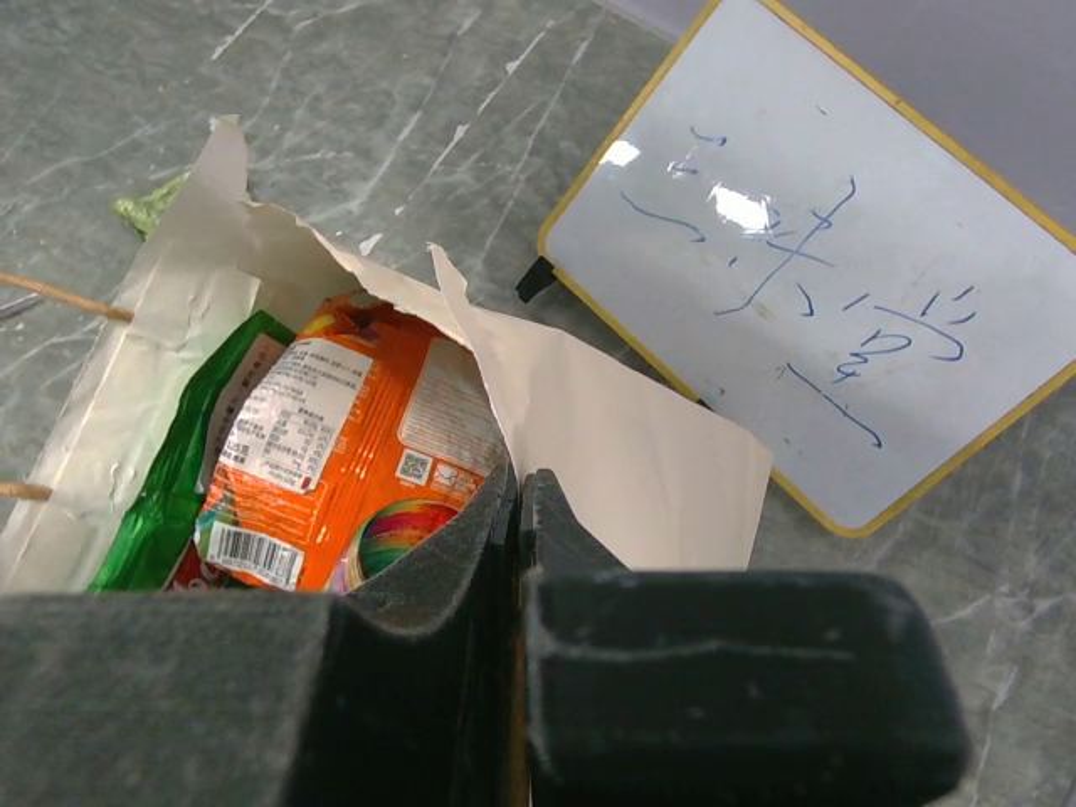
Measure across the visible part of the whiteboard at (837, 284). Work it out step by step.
Real size ≈ 29.5 cm
Edge pixels: (633, 108), (1001, 426)
Apparent size = √((1001 − 633)² + (426 − 108)²) = 486 px
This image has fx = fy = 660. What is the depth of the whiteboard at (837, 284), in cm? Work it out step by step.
Distance = focal length × real size / apparent size = 660 × 29.5 / 486 = 40.1 cm
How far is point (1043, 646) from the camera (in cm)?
42.9
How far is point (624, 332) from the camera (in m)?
0.458
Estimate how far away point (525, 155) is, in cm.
52.7
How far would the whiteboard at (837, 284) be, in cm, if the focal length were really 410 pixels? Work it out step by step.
Distance = focal length × real size / apparent size = 410 × 29.5 / 486 = 24.9 cm
